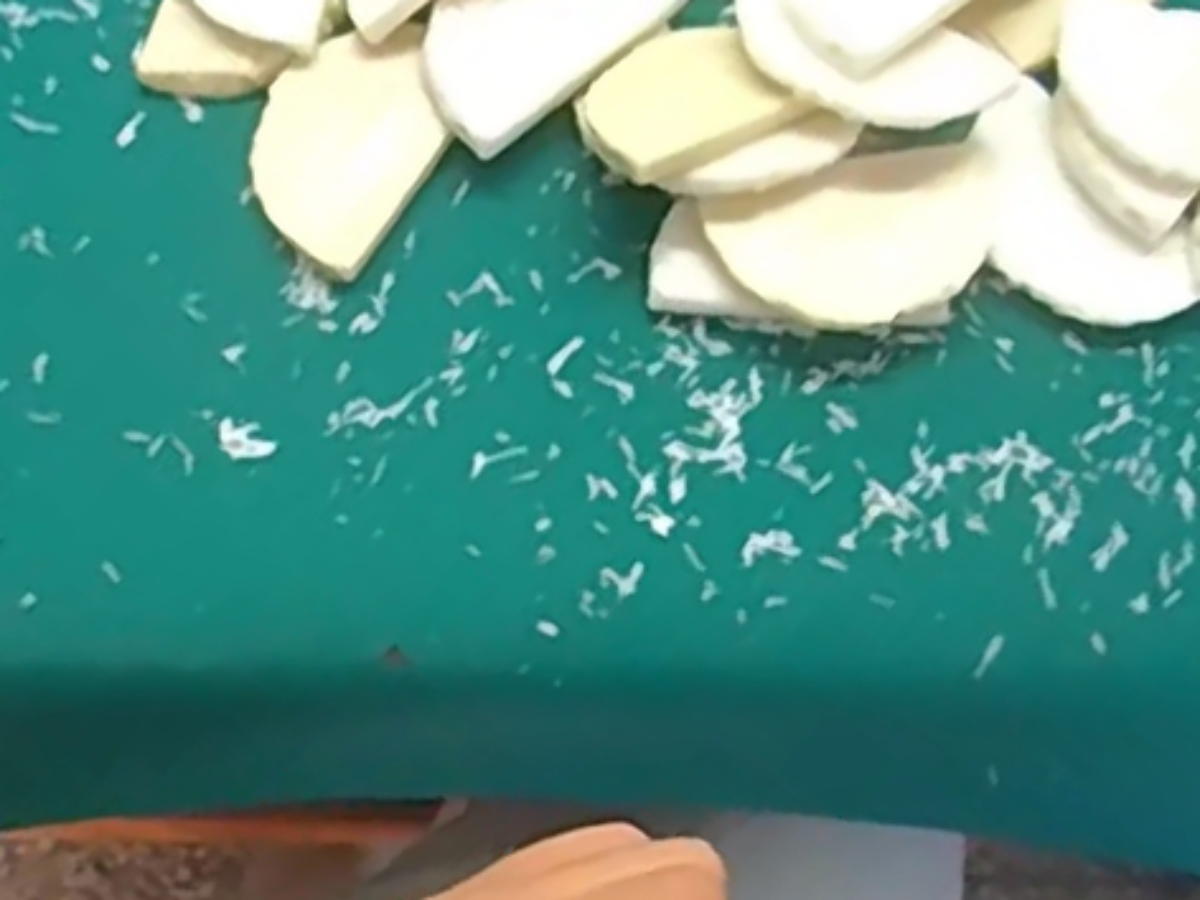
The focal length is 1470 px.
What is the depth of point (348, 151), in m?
0.353
